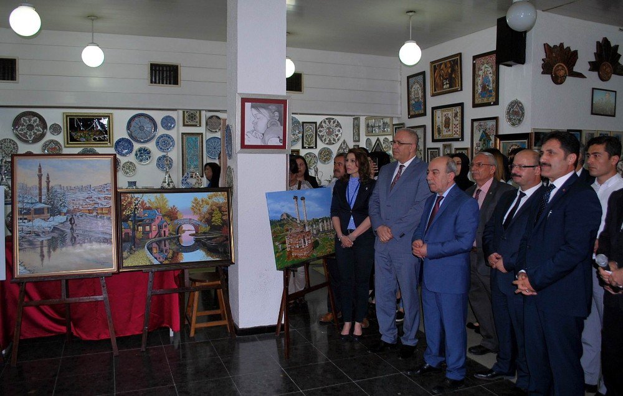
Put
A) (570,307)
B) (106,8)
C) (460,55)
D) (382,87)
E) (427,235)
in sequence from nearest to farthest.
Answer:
(570,307)
(427,235)
(106,8)
(460,55)
(382,87)

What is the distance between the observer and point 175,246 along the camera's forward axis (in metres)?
4.20

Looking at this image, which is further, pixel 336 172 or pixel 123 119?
pixel 123 119

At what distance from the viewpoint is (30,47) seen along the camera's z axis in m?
7.10

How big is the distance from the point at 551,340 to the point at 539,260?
461mm

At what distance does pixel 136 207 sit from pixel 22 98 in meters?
4.34

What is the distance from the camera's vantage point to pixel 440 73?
7777 mm

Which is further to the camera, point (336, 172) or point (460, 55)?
point (460, 55)

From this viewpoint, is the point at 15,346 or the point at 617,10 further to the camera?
the point at 617,10

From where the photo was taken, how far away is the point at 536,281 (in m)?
2.76

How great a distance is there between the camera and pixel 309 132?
31.6 ft

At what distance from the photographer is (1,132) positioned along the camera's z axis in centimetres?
732

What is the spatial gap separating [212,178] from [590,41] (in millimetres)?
5591

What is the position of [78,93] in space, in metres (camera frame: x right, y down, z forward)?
(-3.51, -1.58, 7.32)

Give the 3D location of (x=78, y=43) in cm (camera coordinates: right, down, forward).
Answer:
(-351, -234, 732)

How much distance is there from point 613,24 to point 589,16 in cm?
69

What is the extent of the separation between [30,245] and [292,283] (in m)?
2.76

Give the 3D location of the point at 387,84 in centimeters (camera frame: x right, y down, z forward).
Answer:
(139, -208, 885)

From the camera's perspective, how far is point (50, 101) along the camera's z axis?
23.7ft

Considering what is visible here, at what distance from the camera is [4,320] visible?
4.13 m

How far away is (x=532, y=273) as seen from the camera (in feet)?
9.12

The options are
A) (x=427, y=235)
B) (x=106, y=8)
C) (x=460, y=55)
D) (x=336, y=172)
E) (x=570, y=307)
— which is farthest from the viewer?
(x=460, y=55)

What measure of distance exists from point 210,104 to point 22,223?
4.51 m
